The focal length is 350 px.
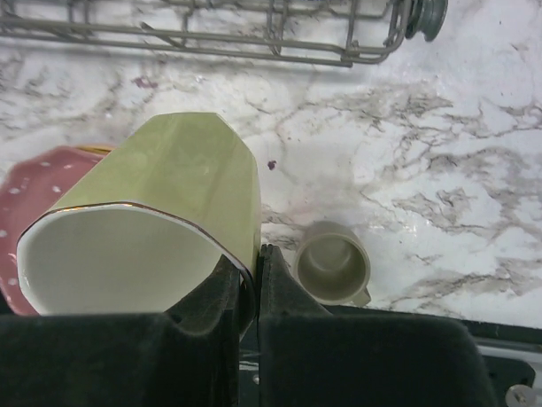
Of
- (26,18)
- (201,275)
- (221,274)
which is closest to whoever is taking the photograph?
(221,274)

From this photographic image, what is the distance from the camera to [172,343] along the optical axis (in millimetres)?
42

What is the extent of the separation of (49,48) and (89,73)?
0.047 m

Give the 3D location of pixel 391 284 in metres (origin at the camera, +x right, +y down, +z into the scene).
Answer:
(0.123, 0.082, 0.351)

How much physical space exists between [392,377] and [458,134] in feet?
1.097

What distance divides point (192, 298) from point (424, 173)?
0.291 meters

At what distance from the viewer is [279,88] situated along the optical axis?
0.323 metres

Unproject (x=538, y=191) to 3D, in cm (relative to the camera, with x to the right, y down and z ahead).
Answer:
(24.6, -1.1, 31.5)

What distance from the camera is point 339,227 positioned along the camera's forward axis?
0.329 metres

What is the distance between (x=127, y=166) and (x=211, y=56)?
0.776ft

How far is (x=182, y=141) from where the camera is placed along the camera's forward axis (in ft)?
0.477

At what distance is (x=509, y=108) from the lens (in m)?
0.303

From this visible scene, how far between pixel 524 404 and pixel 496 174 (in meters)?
0.247

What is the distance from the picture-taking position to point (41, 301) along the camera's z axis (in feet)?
0.406

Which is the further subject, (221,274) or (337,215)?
(337,215)

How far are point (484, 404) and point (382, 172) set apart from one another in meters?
0.316

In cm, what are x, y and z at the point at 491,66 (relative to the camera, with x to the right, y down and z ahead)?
(19.1, -11.9, 29.7)

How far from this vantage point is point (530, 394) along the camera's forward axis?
1.148ft

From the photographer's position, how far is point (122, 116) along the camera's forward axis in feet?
1.137

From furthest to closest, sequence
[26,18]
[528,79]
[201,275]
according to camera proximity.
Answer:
1. [26,18]
2. [528,79]
3. [201,275]

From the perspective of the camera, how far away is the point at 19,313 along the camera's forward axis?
333mm

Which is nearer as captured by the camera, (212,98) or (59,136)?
(212,98)

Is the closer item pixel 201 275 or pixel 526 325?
pixel 201 275
